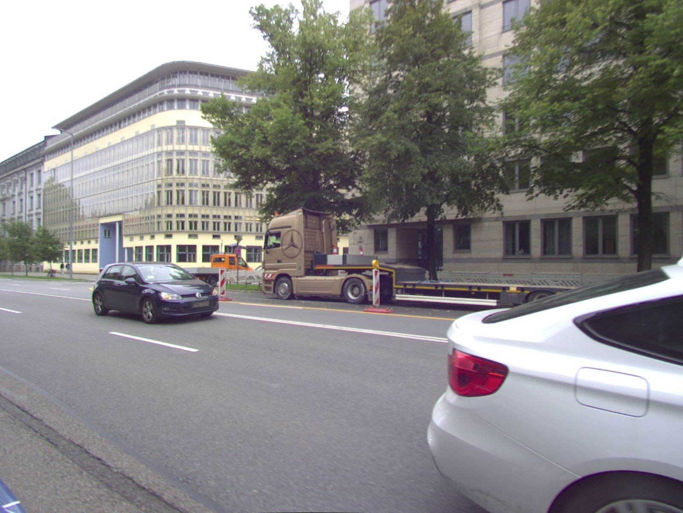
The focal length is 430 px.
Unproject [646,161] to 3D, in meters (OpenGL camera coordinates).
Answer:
(10.19, 3.09, -14.98)

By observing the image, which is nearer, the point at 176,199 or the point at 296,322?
the point at 296,322

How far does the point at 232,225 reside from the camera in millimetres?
48370

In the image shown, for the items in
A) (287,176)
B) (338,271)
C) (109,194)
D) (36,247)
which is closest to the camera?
(338,271)

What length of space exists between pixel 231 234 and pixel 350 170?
102ft

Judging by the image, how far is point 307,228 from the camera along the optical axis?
729 inches

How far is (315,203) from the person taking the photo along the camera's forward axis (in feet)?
69.3

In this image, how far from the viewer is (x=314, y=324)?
10356mm

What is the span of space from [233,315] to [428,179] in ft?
31.9

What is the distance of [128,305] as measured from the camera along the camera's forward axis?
1011 centimetres

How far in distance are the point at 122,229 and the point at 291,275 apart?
163 ft

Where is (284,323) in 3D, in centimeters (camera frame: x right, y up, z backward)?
(-138, -158, -1022)

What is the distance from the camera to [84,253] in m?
59.3

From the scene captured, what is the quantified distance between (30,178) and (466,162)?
8633 cm

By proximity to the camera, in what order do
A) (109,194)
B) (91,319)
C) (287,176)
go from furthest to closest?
(109,194) > (287,176) > (91,319)

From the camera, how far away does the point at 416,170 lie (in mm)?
16059

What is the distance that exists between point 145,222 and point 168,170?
721 cm

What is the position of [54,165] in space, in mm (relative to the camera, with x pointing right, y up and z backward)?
(-46951, 14498, -66825)

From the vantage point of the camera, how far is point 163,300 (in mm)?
10447

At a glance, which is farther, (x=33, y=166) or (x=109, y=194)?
(x=33, y=166)

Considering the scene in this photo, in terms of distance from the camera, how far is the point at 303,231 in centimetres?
1763

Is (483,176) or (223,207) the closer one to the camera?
(483,176)

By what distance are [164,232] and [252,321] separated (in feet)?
134
